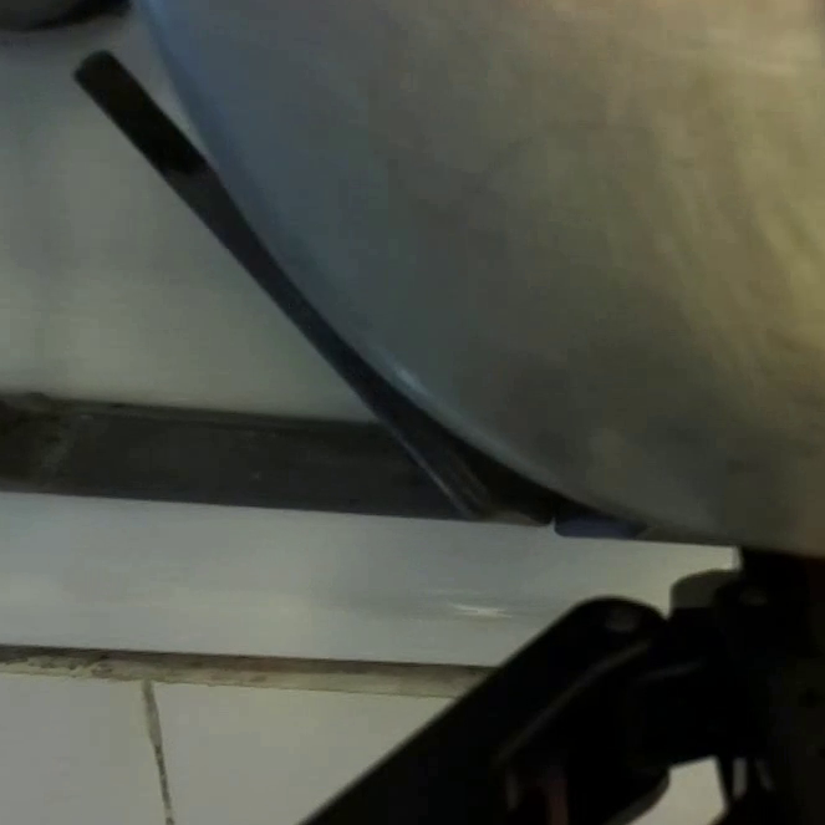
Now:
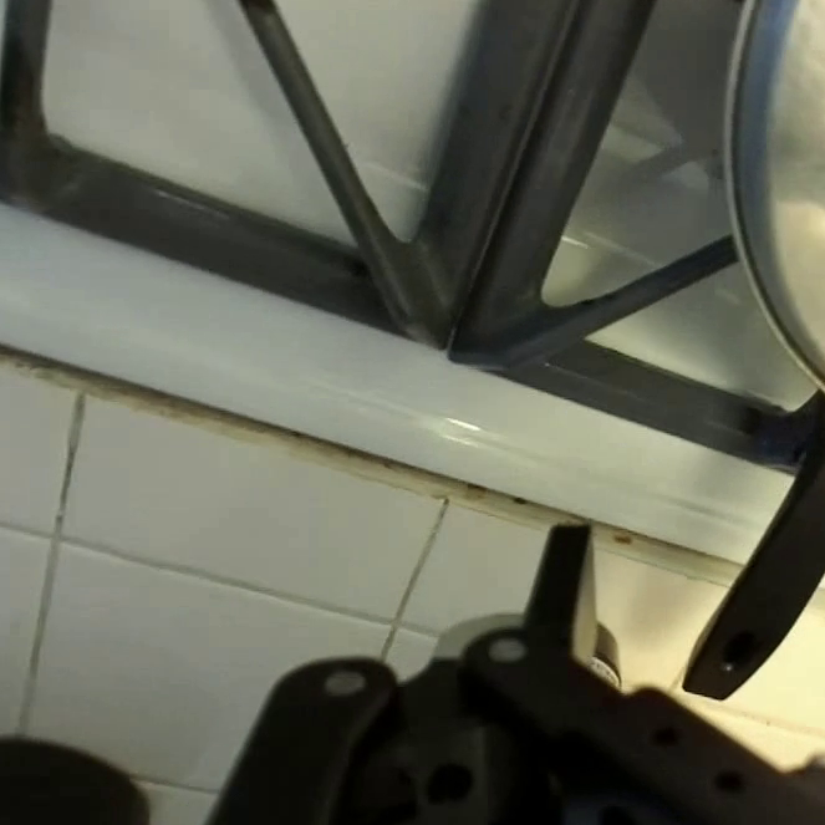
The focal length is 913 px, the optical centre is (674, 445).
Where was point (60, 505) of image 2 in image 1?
[166, 807]
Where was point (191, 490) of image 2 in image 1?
[301, 759]
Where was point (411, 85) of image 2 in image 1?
hidden
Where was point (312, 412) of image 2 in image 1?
[413, 635]
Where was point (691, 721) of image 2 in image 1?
on the gripper
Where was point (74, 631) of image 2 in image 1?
out of view
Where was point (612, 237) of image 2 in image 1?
hidden
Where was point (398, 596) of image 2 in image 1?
hidden
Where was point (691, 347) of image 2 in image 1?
out of view
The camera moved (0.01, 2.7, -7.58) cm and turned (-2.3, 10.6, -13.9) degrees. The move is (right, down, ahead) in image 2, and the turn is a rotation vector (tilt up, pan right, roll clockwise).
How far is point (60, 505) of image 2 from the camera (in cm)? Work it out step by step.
Match in image 1: (166, 807)
Lens distortion: small
Corrected for the turn = (166, 807) rotated by (2.3, -10.6, 13.9) degrees = (-156, 643)
Shift in x = -156 - 60 = -216 px
Pixels from centre = -156 - 674 = -830 px
Depth = (focal length * move right - pixels from centre * move ahead) / shift = (913 * 0.01 - (-830) * (-7.58)) / (-216) = (9.13 - 6291.4) / (-216) = -6282.27 / (-216) = 29.1 cm
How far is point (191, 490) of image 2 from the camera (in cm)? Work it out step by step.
Match in image 1: (301, 759)
Lens distortion: small
Corrected for the turn = (301, 759) rotated by (2.3, -10.6, 13.9) degrees = (23, 621)
Shift in x = 23 - 191 = -168 px
Pixels from centre = 23 - 674 = -651 px
Depth = (focal length * move right - pixels from centre * move ahead) / shift = (913 * 0.01 - (-651) * (-7.58)) / (-168) = (9.13 - 4934.58) / (-168) = -4925.45 / (-168) = 29.3 cm
